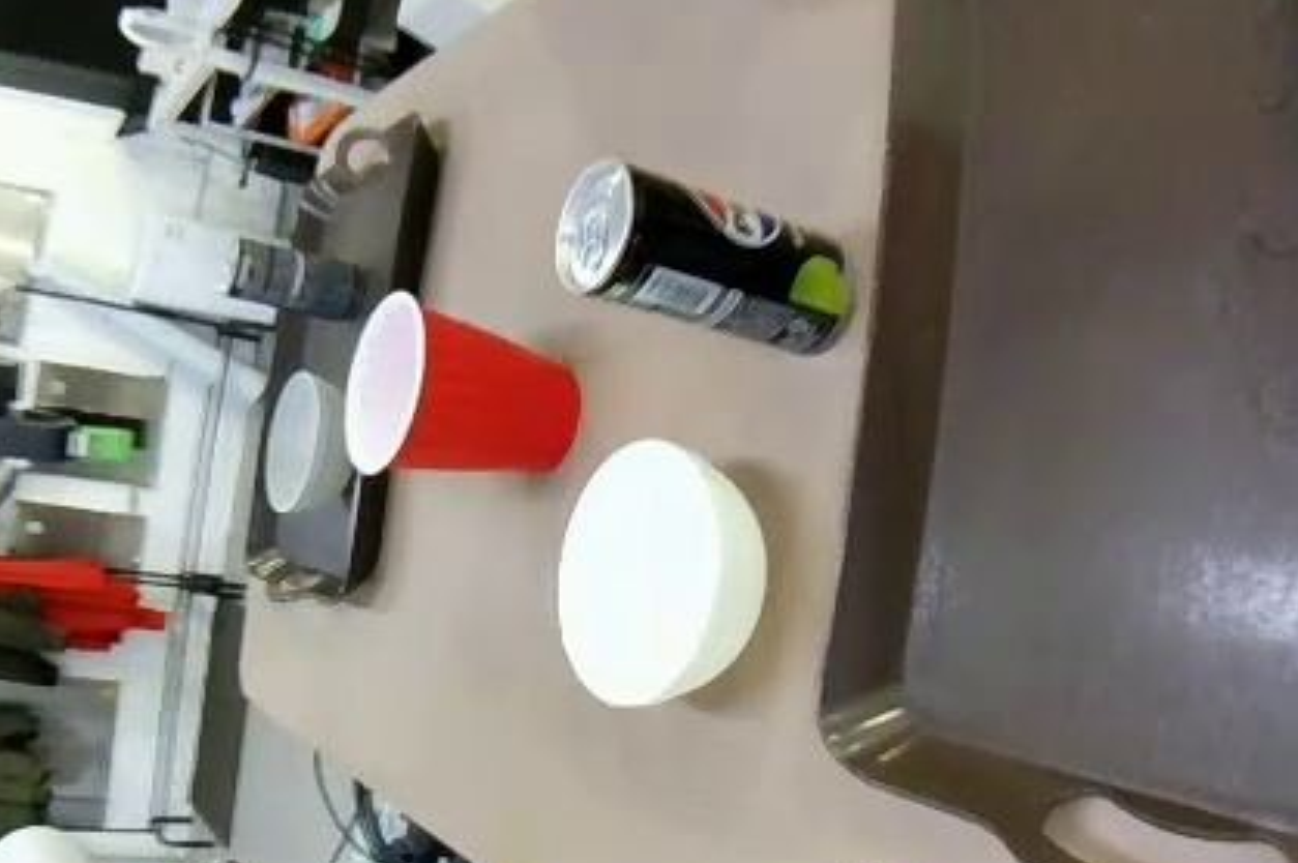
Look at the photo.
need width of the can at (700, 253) 4.8 cm
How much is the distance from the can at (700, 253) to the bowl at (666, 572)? 13.1 cm
